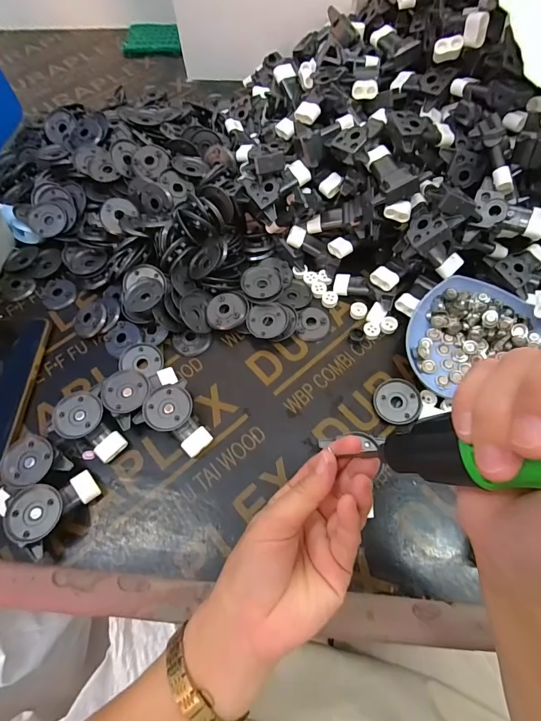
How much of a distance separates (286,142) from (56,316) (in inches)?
12.77

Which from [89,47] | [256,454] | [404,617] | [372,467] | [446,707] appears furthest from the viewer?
[89,47]

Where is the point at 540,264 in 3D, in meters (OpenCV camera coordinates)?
(0.283, -0.101, 0.400)

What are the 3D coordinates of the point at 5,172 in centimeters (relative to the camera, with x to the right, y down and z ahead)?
(-34.2, -24.3, 49.5)

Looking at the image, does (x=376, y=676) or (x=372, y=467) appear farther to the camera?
(x=376, y=676)

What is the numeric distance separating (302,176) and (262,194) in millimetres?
50

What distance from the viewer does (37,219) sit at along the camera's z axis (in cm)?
44.5

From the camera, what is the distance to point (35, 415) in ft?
1.23

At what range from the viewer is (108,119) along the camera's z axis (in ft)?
1.56

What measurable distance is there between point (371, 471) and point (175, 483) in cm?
19.2

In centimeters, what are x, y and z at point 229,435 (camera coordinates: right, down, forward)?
(-3.8, 7.0, 35.8)

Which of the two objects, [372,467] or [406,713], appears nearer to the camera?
[372,467]

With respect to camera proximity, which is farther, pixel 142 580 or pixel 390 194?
pixel 390 194

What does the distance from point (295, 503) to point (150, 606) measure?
160 millimetres

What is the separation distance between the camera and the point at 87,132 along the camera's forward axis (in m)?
0.47

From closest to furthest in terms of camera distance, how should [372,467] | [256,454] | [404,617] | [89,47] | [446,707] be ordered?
[372,467] < [404,617] < [256,454] < [446,707] < [89,47]

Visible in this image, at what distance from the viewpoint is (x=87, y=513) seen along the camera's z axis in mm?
328

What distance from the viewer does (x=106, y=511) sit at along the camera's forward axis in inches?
12.95

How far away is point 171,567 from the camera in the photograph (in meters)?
0.31

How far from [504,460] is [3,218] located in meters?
0.55

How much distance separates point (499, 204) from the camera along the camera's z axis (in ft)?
1.15

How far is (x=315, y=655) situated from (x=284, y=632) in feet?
0.89

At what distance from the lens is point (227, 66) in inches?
24.64
